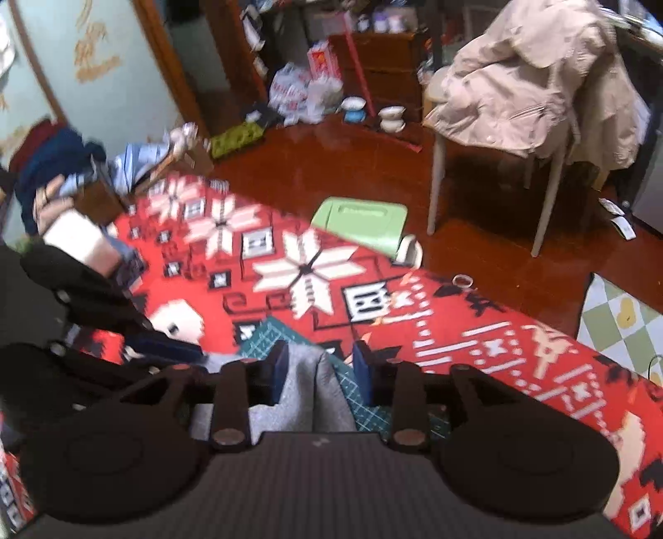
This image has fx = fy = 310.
Question: depth of the spot at pixel <246, 60>
A rough figure will do.
Answer: 156 cm

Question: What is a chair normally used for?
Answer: A chair is normally used for sitting on.

Question: Compare the light green stool at <361, 224> with the spot at pixel <171, 261>: which one is closer to the camera?
Answer: The spot at pixel <171, 261>

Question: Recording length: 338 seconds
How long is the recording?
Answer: The recording is 338 seconds long.

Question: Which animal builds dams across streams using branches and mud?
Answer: The beaver

Question: is the grey garment at <307, 386> nearer to camera compared to the wooden floor at <352, 166>
Answer: Yes

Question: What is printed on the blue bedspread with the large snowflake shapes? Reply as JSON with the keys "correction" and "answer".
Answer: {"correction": "The bedspread is red, not blue.", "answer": "White snowflake or star shapes with other white and black patterns"}

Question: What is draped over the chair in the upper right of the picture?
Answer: A beige jacket

